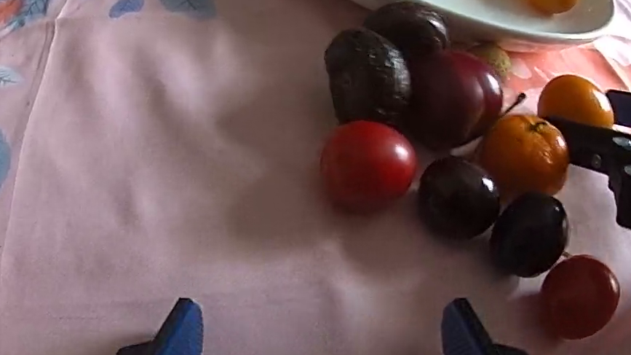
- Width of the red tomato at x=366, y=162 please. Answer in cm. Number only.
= 3.2
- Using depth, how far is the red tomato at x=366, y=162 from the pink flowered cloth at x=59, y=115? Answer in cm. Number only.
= 12.4
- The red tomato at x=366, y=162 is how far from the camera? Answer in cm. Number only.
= 14.0
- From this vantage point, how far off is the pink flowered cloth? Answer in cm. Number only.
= 15.8
